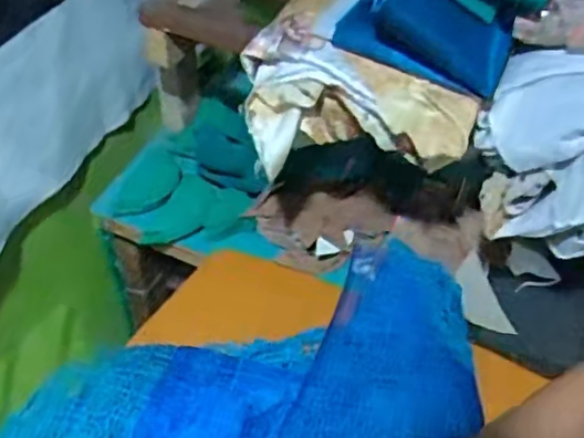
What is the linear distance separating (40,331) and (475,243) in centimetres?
67.5

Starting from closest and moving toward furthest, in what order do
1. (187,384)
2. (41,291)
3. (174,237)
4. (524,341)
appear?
(187,384)
(524,341)
(174,237)
(41,291)

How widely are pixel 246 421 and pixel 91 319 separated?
0.61 meters

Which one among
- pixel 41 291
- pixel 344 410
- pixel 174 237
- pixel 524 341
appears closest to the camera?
pixel 344 410

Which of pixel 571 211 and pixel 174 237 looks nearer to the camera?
pixel 571 211

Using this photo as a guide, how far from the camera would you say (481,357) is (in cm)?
65.1

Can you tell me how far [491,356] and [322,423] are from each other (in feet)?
0.76

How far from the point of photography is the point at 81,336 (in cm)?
107.8

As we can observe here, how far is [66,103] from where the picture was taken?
896 mm

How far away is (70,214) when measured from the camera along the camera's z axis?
105.9cm

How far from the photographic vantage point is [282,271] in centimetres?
70.7

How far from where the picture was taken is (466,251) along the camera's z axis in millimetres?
849

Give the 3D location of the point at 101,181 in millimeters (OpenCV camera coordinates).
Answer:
(-310, -60, 1069)

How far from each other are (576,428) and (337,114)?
38.3 centimetres

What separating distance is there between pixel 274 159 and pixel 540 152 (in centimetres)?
25.7

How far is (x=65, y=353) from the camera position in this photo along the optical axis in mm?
1055

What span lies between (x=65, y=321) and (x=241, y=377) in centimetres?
57.2

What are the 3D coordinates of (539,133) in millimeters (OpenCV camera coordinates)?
(224, -78, 573)

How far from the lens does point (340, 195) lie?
902 millimetres

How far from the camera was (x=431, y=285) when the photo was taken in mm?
626

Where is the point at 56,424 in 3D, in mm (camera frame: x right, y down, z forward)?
(-184, 161, 519)

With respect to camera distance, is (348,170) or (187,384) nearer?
(187,384)

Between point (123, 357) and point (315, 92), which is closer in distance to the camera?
point (123, 357)
